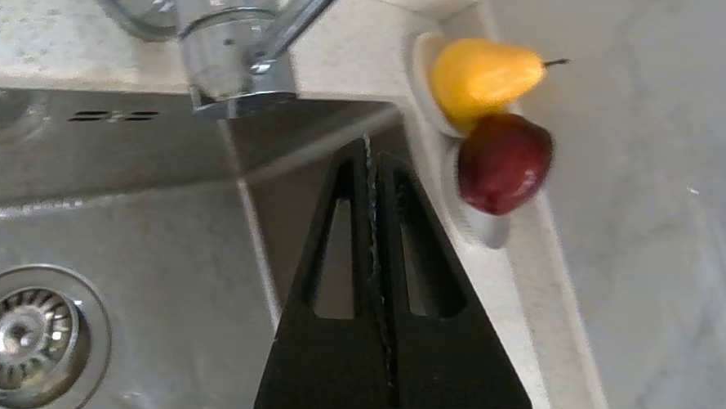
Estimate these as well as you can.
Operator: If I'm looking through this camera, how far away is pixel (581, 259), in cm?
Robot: 50.3 centimeters
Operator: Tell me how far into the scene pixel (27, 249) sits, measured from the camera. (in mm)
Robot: 382 millimeters
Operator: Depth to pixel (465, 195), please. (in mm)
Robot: 457 millimeters
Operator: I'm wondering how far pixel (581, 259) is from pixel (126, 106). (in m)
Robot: 0.411 meters
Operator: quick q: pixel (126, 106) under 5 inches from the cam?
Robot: No
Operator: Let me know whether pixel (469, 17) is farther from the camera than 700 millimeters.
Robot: No
